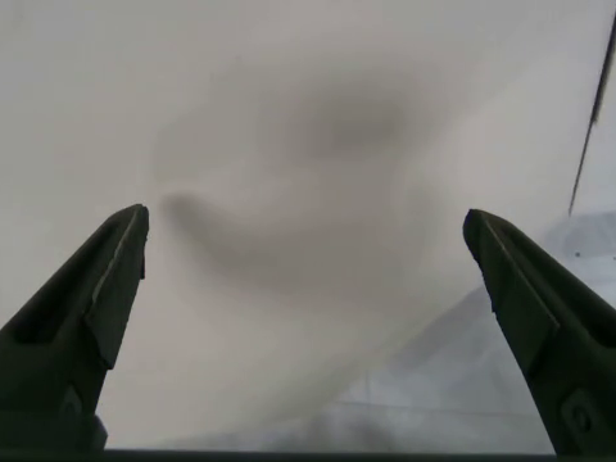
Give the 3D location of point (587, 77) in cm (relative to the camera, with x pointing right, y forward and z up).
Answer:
(16.2, 25.4, 9.0)

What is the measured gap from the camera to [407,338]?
63.6cm

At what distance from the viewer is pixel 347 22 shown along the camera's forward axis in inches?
8.26

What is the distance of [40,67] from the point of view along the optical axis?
19.3cm

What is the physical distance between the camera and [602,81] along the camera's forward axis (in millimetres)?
257

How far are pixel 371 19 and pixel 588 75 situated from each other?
5.43 inches

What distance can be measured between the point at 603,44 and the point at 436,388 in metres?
0.491

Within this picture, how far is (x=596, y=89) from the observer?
26.5cm

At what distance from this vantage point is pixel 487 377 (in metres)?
0.578

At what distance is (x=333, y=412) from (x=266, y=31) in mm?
594

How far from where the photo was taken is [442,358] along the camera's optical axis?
0.609 metres

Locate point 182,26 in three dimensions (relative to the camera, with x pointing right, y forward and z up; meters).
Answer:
(-0.063, 0.205, 0.103)

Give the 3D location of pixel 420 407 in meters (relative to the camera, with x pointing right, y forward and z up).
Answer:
(0.158, 0.604, -0.250)

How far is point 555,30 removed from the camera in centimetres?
22.0

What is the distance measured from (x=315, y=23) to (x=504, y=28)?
0.096 m

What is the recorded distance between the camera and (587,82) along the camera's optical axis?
25.8cm
